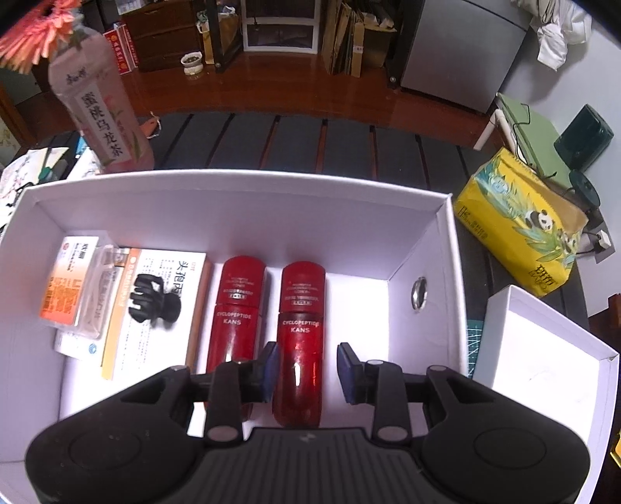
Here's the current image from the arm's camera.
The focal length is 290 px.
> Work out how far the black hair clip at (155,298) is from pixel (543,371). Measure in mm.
335 mm.
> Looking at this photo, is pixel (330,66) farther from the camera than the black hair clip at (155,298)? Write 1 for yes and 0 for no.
1
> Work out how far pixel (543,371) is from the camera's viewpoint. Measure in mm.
200 mm.
